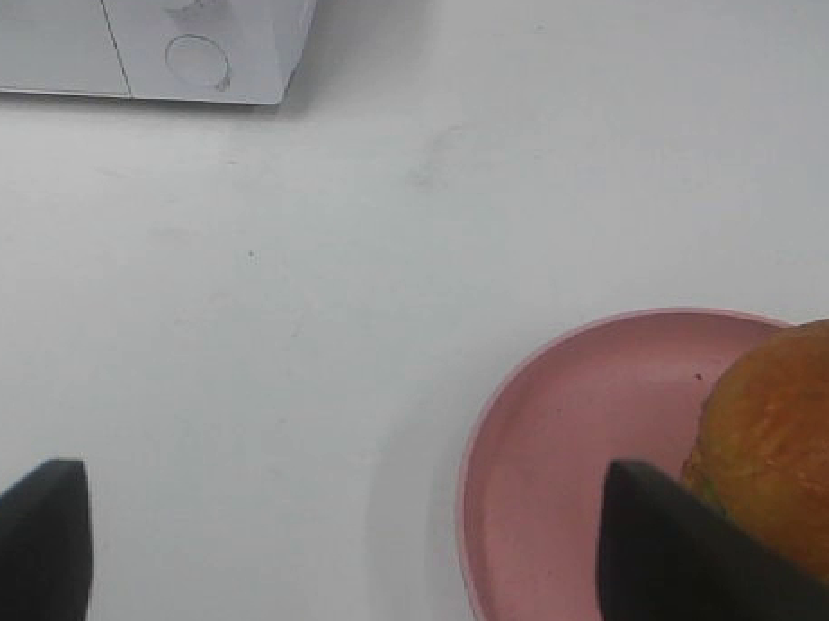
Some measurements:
the pink plate seen at (563,465) along-axis offset from fingertips: 21.6 cm.
hand lateral shift for the burger seen at (824,458): Right: 14.9 cm.
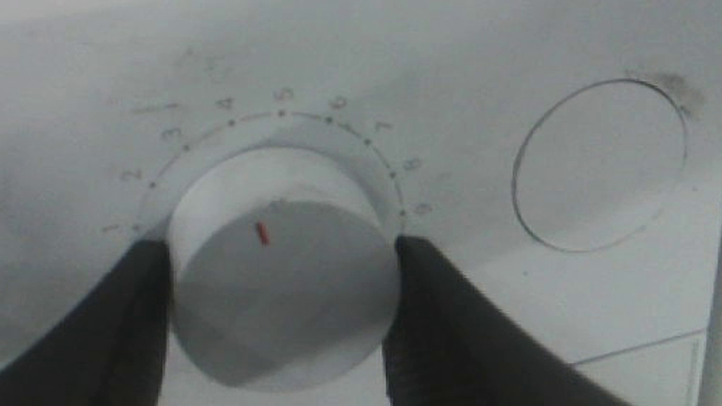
the round recessed button along-axis offset from fingertips: 1.8 cm.
hand lateral shift for the white timer dial: Right: 0.1 cm.
